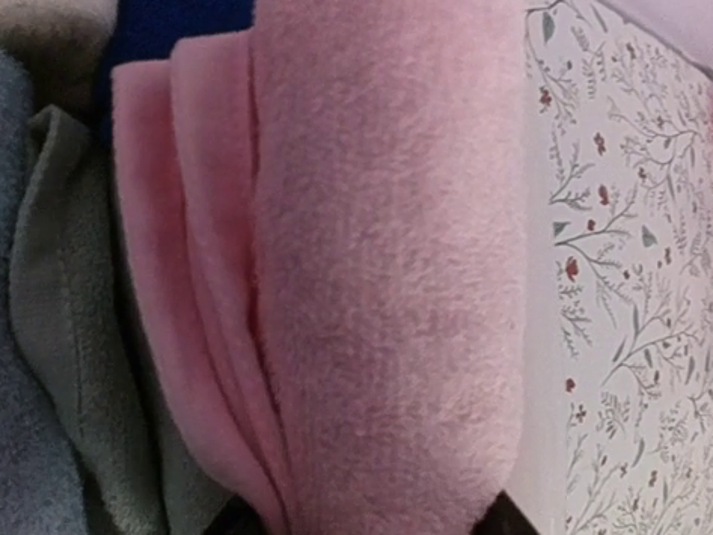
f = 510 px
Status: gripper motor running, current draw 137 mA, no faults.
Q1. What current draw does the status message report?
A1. 137 mA

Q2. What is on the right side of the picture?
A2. White fabric with a floral print

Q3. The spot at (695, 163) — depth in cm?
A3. 47.7

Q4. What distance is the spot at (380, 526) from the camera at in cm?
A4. 7.1

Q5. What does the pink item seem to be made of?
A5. Soft, fuzzy fabric

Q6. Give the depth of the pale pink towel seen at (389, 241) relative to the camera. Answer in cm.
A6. 7.1

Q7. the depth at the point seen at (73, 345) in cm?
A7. 9.8

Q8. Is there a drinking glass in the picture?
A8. No

